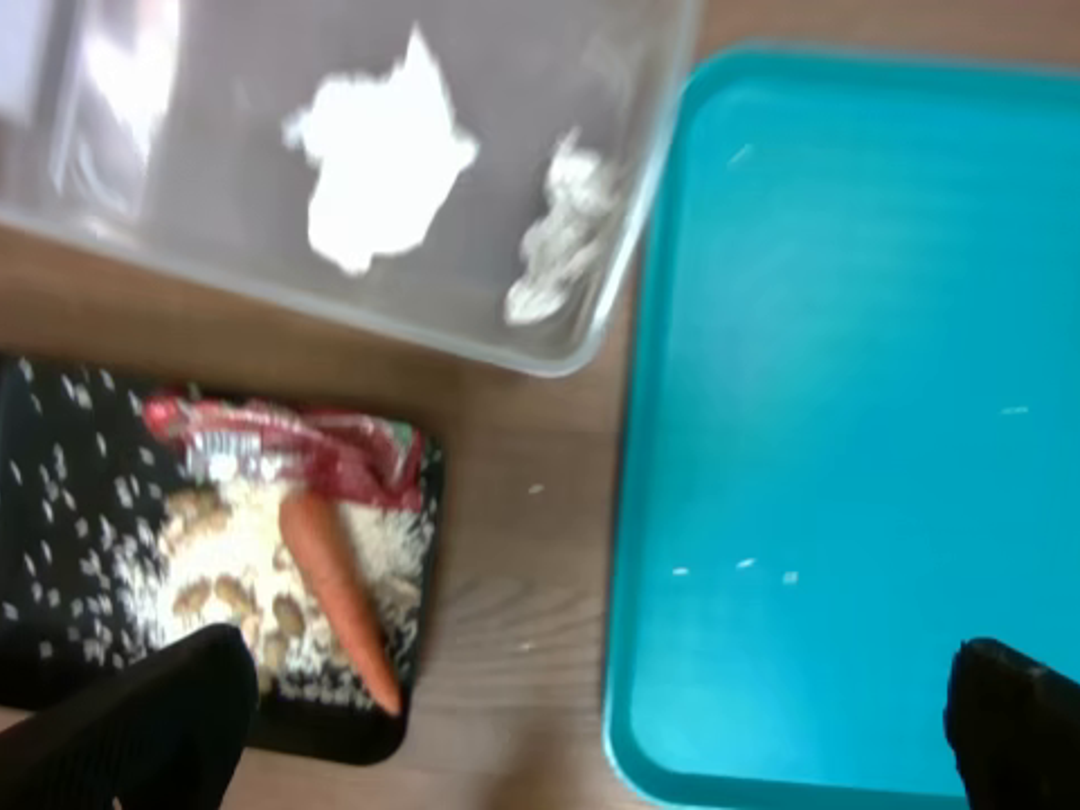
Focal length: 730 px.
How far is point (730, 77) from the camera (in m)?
0.376
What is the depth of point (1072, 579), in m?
0.404
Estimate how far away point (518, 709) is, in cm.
41.8
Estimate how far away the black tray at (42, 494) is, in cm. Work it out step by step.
Physical size ≈ 19.4 cm
Opposite edges: (12, 705), (61, 364)
Size in pixels = √((61 - 12)² + (705 - 364)²) = 345 px
Depth = focal length · physical size / size in pixels = 730 · 19.4 / 345 = 41.0 cm
